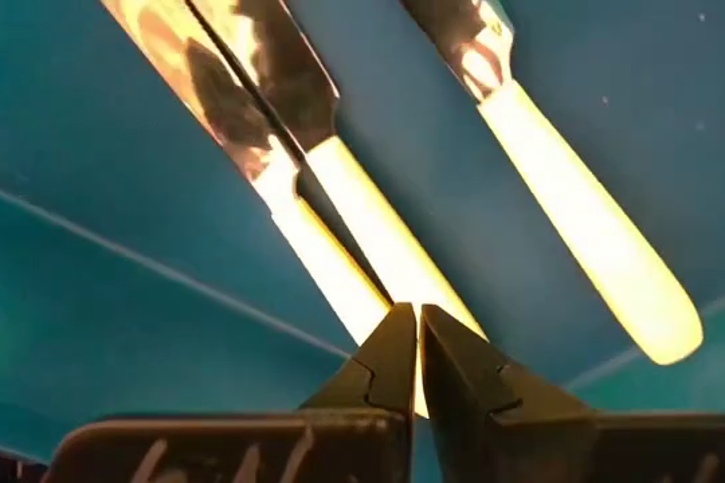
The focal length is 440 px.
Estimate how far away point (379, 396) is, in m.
0.061
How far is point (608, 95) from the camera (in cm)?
10.2
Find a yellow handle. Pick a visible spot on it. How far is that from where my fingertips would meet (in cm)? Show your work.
Where the fingertips would meet: pixel (417, 321), depth ≈ 11.0 cm
Yellow handle: pixel (634, 281), depth ≈ 10.5 cm
Ahead = object depth - fingertip depth = 10.5 - 11.0 = -0.5 cm
Right of the fingertips ≈ 5.3 cm
Down from the fingertips ≈ -1.0 cm
Straight-line distance = √(ahead² + right² + down²) = √((-0.5)² + 5.3² + (-1.0)²) = 5.4 cm
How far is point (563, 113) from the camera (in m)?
0.105
